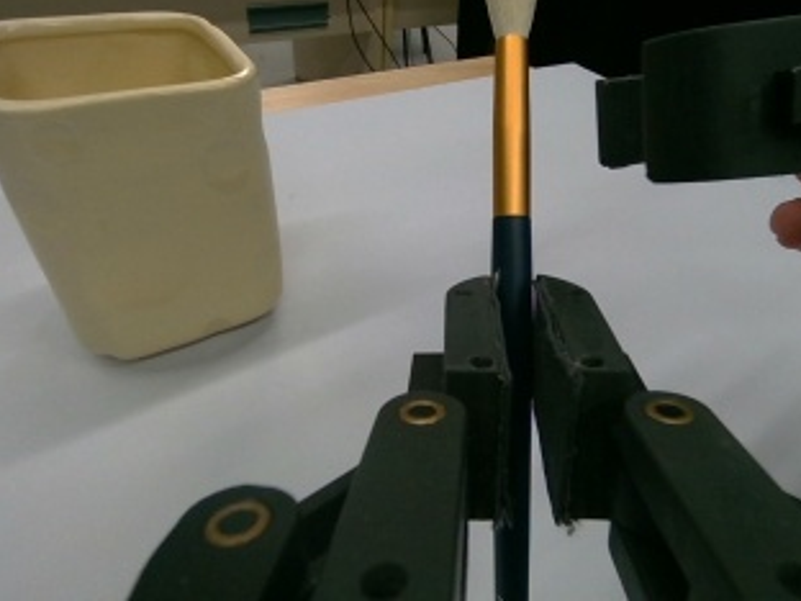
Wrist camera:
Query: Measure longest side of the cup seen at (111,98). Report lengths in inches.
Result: 5.2 in.
